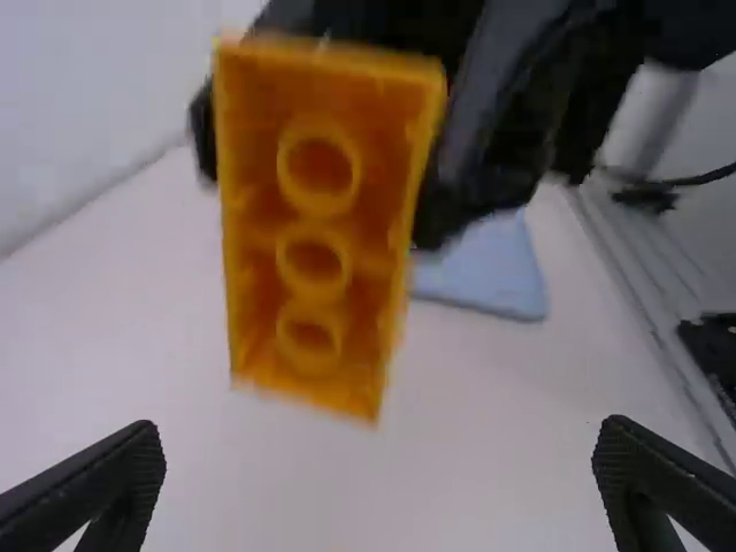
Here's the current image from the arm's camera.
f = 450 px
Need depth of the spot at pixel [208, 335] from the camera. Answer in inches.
15.6 inches
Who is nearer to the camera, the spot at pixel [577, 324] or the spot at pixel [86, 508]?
the spot at pixel [86, 508]
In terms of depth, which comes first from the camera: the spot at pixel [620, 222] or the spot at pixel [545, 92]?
the spot at pixel [545, 92]
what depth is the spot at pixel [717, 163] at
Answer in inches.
29.1 inches
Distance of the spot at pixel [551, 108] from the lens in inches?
4.5 inches
